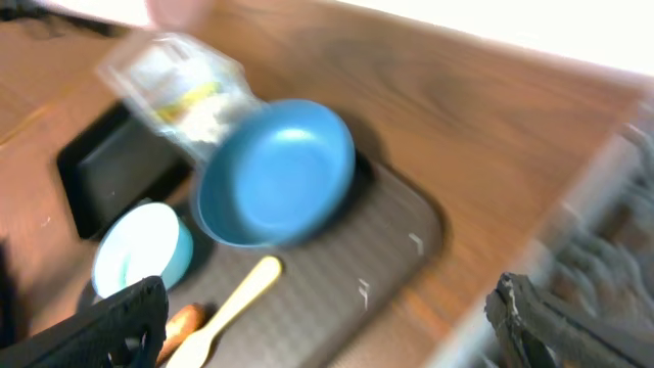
In the camera on the hand, the yellow spoon at column 198, row 352 is how much up or down from the gripper center line? [inches] Number only. Use signs: + is up.
-9.3
If we only count the gripper's forward direction, how far is the yellow spoon at column 198, row 352 from the fingertips? [inches] Number only.
6.7
Looking at the gripper, is the yellow spoon at column 198, row 352 off to its left or its right?
left
